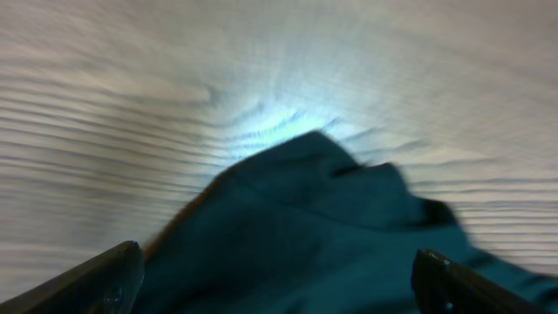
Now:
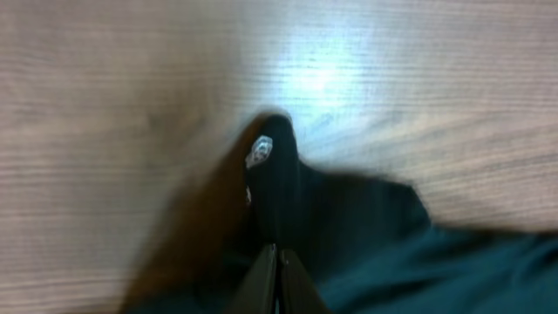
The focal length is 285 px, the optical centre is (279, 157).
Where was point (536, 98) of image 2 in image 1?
[527, 151]
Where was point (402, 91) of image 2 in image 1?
[430, 120]
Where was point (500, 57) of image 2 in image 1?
[502, 111]
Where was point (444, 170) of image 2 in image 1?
[458, 197]
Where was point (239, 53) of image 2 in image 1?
[306, 56]
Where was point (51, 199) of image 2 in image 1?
[85, 148]
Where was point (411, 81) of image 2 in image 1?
[438, 114]
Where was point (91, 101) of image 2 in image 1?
[162, 62]
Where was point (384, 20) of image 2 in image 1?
[421, 61]
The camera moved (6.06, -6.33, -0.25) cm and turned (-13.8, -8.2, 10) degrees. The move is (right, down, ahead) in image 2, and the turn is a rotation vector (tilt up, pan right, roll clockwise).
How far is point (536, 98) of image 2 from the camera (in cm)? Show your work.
In image 1: (527, 151)
Lens distortion: small
Corrected for the turn = (527, 151) rotated by (13.8, 8.2, -10) degrees = (616, 16)
Parallax in y = 16 - 98 = -82 px
Pixels from centre = 16 - 157 = -141 px
Depth = (focal length × move down - pixels from centre × move ahead) / parallax = (285 × (-6.33) - (-141) × (-0.25)) / (-82) = (-1804.05 - 35.25) / (-82) = -1839.3 / (-82) = 22.4 cm
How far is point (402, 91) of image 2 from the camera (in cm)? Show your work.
In image 1: (430, 120)
Lens distortion: small
Corrected for the turn = (430, 120) rotated by (13.8, 8.2, -10) degrees = (485, 4)
Parallax in y = 4 - 91 = -87 px
Pixels from centre = 4 - 157 = -153 px
Depth = (focal length × move down - pixels from centre × move ahead) / parallax = (285 × (-6.33) - (-153) × (-0.25)) / (-87) = (-1804.05 - 38.25) / (-87) = -1842.3 / (-87) = 21.2 cm
